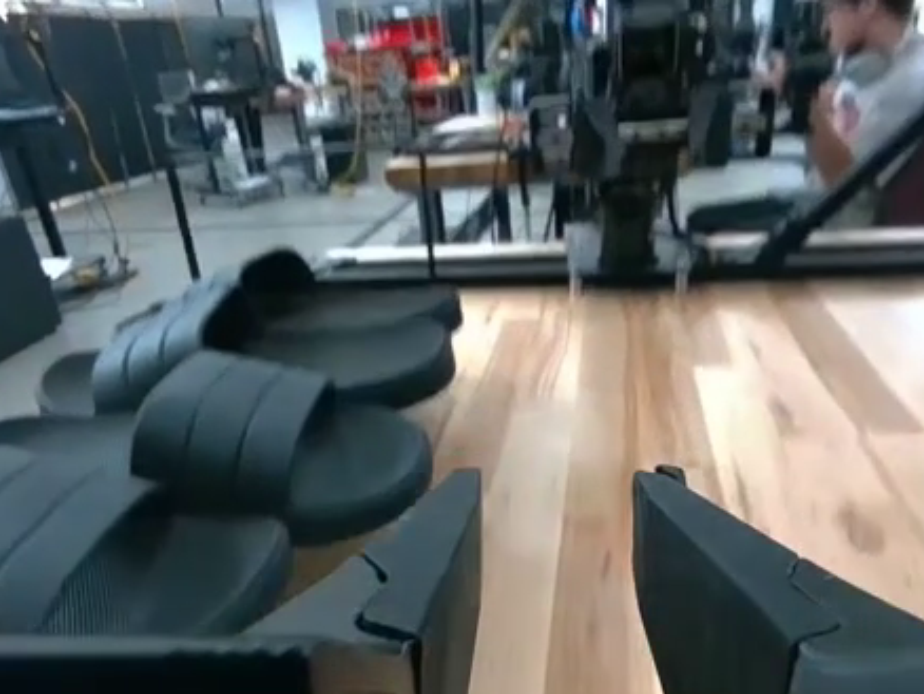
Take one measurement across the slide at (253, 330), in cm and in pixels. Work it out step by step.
Physical size ≈ 21.7 cm
Edges: (114, 335), (458, 324)
Size in the image = √((458 − 114)² + (335 − 324)²) = 344 px
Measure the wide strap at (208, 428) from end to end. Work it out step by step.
Physical size ≈ 6.8 cm
Edges: (142, 411), (295, 450)
Size in the image = √((295 − 142)² + (450 − 411)²) = 158 px
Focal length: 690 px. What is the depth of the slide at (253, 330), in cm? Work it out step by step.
Depth = focal length × physical size / size in the image = 690 × 21.7 / 344 = 43.5 cm
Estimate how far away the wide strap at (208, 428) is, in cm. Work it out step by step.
Depth = focal length × physical size / size in the image = 690 × 6.8 / 158 = 29.7 cm
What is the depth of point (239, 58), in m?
5.162
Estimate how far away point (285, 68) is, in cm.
522.9
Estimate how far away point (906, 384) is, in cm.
49.3
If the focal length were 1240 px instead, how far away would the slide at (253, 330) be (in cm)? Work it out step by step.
Depth = focal length × physical size / size in the image = 1240 × 21.7 / 344 = 78.2 cm
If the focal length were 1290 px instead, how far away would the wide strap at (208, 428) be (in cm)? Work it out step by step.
Depth = focal length × physical size / size in the image = 1290 × 6.8 / 158 = 55.5 cm
